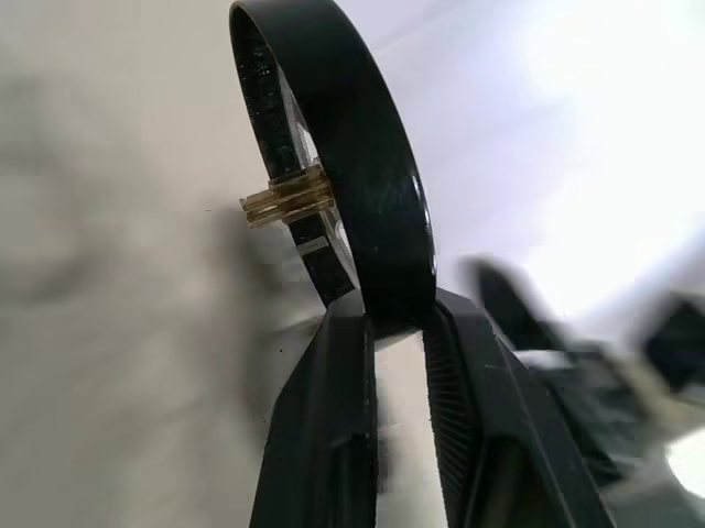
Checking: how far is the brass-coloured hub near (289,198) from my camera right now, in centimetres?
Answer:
11.4
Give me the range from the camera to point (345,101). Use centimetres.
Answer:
7.2
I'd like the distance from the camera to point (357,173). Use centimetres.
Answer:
7.1
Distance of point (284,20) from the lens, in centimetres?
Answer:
7.6
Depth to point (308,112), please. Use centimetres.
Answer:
7.2
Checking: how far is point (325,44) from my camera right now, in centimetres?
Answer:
7.5
